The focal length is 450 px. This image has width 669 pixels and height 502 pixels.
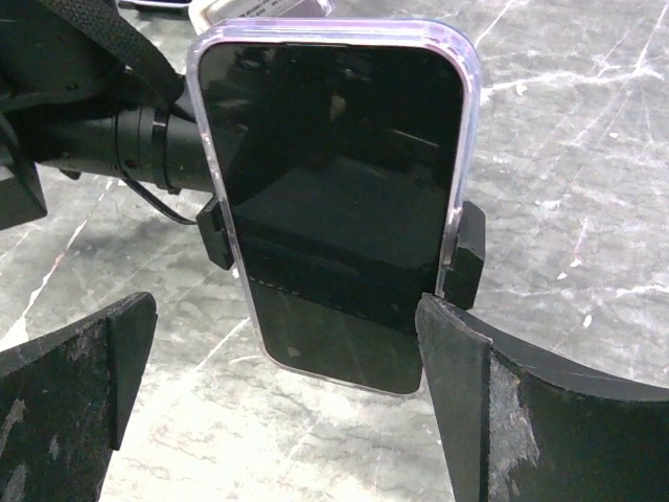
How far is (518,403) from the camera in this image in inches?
3.22

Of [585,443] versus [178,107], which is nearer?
[585,443]

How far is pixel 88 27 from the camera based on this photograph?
0.532 ft

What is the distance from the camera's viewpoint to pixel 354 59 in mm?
112

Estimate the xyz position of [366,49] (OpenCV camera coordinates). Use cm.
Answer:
(0.7, -4.8, 10.9)

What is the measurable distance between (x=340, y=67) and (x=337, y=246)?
61 mm

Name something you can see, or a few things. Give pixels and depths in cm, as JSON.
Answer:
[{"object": "dark phone", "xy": [332, 178], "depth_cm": 13.8}]

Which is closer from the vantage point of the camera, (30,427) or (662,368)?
(30,427)

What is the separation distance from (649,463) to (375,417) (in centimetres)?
22.4

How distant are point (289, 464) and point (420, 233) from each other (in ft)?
0.583

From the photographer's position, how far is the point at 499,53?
1.265ft

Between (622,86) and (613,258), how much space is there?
157 mm

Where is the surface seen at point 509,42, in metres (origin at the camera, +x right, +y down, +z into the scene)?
(0.147, -0.176, 0.391)

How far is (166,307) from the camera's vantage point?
0.287 metres

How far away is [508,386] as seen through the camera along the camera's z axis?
8.6 centimetres

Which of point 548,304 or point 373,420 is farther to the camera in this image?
point 548,304

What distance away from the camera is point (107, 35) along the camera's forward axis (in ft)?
0.555

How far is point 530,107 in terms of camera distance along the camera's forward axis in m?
0.365
